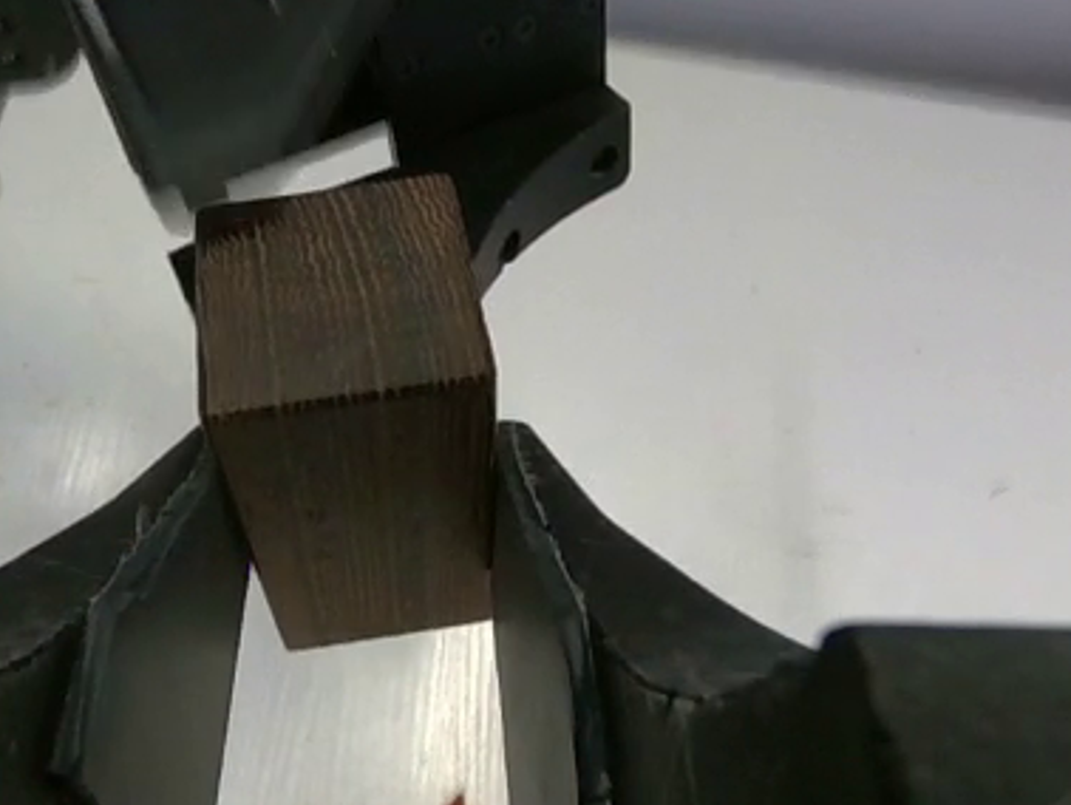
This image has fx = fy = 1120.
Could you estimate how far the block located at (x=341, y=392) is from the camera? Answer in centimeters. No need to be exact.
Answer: The camera is 11 cm from the block located at (x=341, y=392).
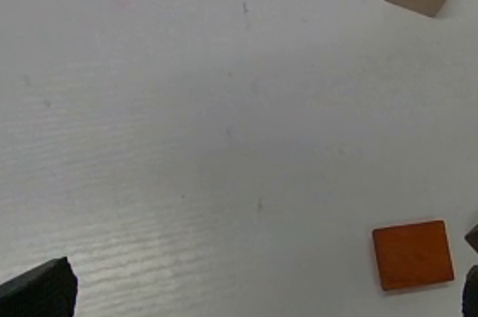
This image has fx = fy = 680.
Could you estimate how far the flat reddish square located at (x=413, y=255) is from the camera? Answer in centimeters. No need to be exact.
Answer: The camera is 32 cm from the flat reddish square located at (x=413, y=255).
